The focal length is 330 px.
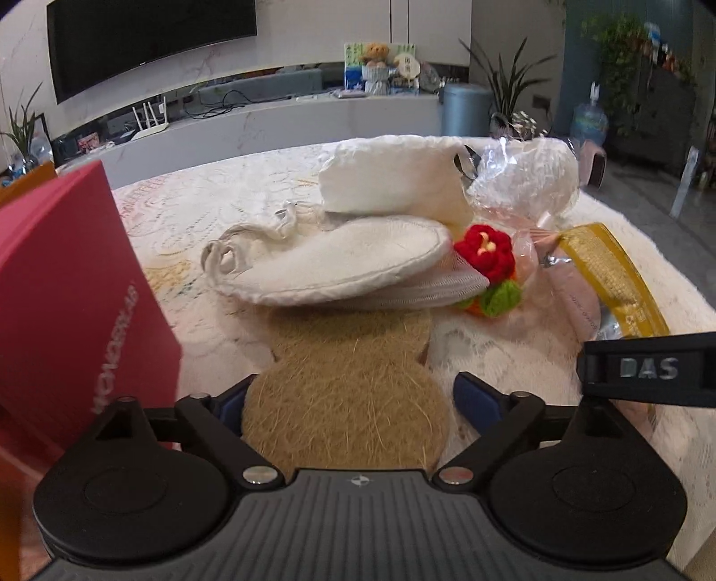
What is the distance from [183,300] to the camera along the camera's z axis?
0.216 m

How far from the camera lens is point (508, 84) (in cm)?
147.4

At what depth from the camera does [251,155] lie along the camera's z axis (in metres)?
0.440

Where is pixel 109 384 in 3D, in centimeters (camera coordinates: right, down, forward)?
(-9.2, 3.2, 9.5)

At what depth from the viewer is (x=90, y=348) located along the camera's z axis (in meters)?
0.087

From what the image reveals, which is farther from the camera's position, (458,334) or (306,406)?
(458,334)

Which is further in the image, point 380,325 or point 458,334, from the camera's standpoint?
point 458,334

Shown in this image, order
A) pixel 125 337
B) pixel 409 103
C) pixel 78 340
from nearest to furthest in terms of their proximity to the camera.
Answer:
1. pixel 78 340
2. pixel 125 337
3. pixel 409 103

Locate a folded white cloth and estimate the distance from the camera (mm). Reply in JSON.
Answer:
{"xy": [394, 179], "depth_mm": 202}

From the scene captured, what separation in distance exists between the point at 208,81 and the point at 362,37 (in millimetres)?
836

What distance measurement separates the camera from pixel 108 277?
10.6 cm

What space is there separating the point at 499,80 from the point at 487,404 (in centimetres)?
207.9

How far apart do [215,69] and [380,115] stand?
2.962ft

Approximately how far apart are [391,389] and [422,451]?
0.026 meters

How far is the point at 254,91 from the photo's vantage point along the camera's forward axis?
1.459m

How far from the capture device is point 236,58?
1.290 m

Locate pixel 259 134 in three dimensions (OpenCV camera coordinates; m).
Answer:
(-0.474, -0.779, 1.402)

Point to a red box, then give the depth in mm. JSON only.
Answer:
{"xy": [76, 286], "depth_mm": 83}

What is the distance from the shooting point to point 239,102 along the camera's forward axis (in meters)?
1.475
